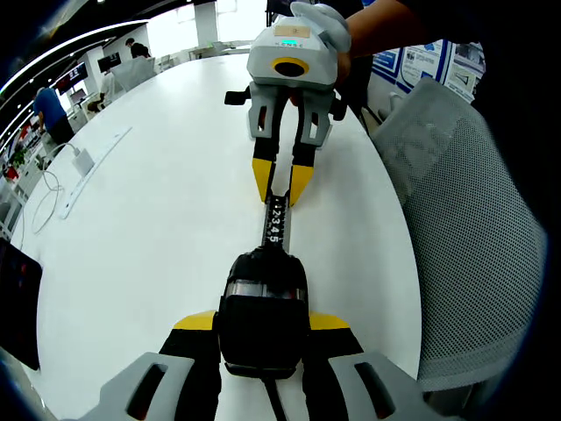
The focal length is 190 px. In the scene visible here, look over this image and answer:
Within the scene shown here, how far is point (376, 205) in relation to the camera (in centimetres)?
21.7

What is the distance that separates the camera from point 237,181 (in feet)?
0.766

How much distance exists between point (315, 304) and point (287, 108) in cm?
38.5

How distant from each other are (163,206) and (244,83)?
0.505 metres

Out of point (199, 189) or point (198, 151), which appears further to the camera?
point (198, 151)

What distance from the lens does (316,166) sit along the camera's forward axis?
252 mm

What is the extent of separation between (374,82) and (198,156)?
2.391m

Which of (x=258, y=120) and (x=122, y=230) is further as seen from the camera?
(x=122, y=230)

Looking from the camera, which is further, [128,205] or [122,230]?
[128,205]

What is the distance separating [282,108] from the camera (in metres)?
0.170

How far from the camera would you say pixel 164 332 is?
5.27 inches

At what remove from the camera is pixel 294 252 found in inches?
7.22

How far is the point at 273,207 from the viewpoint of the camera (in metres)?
0.201

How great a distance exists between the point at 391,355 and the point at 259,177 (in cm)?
23.4

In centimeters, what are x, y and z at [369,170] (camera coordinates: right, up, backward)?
(15.4, 8.0, -25.4)

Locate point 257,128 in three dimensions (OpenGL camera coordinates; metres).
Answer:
(-0.013, 0.093, -0.171)

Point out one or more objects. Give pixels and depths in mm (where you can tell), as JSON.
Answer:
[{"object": "grey mesh chair", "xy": [465, 228]}, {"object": "blade", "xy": [275, 221], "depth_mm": 193}, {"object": "case", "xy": [262, 311], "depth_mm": 76}]

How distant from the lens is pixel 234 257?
0.588ft
